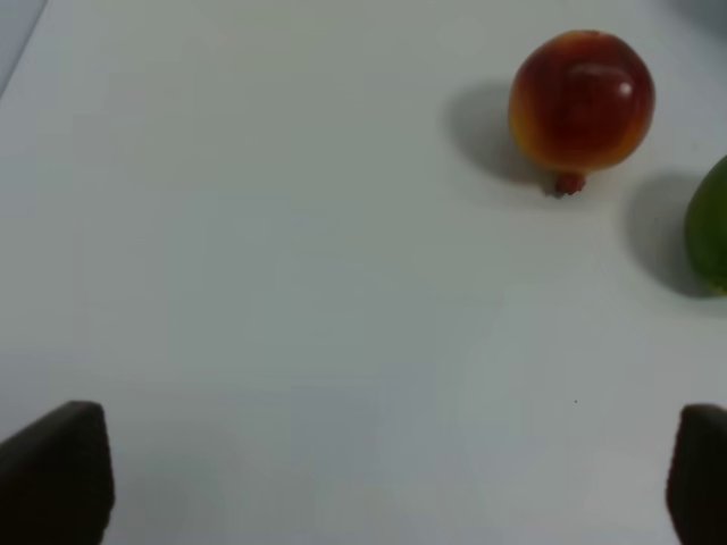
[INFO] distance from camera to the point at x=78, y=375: 36.2 centimetres
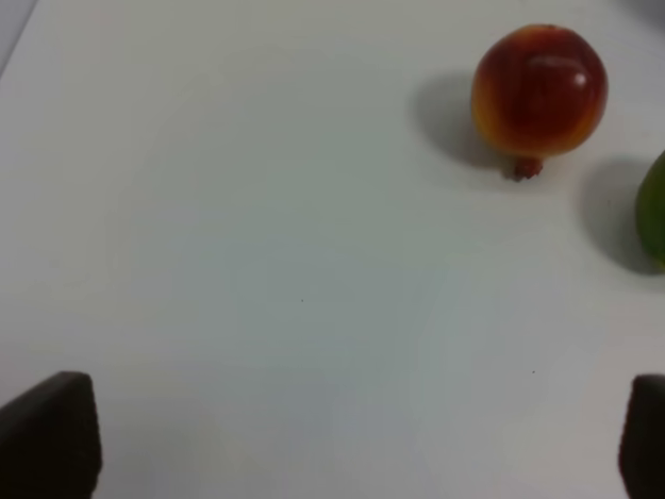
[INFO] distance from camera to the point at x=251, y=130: 43.6 centimetres
